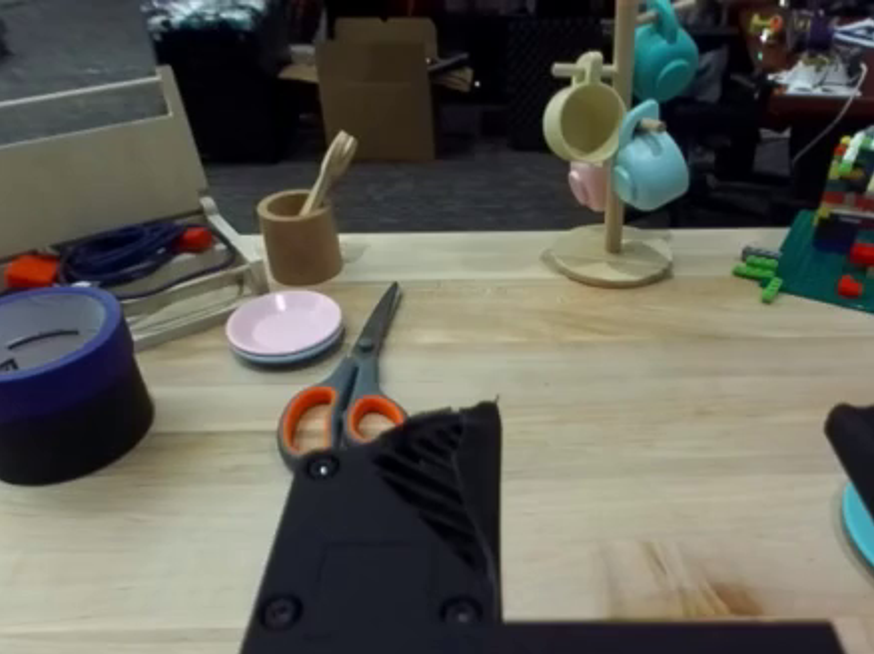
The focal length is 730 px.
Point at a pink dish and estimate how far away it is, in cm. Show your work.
Location: (282, 322)
Opposite edges: (226, 326), (339, 319)
Size in pixels = sqrt((339 - 226)^2 + (326 - 319)^2) = 113 px
Physical size ≈ 7.8 cm
Distance = focal length * physical size / size in pixels = 730 * 7.8 / 113 = 50.4 cm
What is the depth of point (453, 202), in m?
2.83
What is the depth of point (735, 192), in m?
2.77
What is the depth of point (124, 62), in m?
3.73
